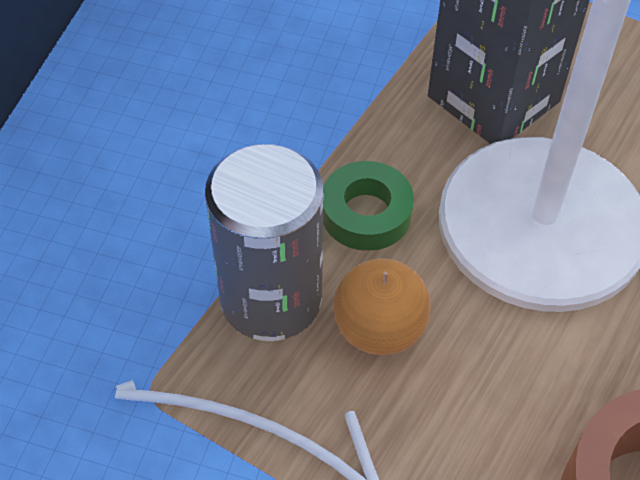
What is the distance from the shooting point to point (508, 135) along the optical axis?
0.736 meters

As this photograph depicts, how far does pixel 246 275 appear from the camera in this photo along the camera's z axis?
1.916 ft

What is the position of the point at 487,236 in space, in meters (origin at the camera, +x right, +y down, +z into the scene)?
(0.111, -0.002, 0.679)

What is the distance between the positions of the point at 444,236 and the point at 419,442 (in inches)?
5.73

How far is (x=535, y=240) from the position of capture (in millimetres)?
677

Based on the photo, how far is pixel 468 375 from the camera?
0.635 metres

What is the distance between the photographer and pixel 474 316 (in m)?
0.659

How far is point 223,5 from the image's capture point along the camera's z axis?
827 millimetres

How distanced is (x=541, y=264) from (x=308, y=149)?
0.189 meters

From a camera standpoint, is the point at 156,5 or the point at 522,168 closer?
the point at 522,168

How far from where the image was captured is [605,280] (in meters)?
0.659

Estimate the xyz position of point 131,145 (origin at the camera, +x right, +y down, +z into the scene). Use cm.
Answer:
(-13.7, -6.9, 74.2)

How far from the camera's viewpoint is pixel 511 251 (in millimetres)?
672

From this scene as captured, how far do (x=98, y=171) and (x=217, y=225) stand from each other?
0.199m

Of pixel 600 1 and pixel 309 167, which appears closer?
pixel 600 1

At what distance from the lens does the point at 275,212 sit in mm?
555

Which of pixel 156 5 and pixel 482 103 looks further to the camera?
pixel 156 5

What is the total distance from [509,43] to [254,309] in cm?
24.0

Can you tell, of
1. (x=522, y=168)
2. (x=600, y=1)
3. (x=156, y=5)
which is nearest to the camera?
(x=600, y=1)

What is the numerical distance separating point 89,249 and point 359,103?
22.8 centimetres

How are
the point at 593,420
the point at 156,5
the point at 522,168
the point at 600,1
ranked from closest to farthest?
the point at 600,1 < the point at 593,420 < the point at 522,168 < the point at 156,5

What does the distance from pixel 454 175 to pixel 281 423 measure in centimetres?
21.5

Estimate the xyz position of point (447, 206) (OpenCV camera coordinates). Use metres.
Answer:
(0.087, -0.023, 0.693)
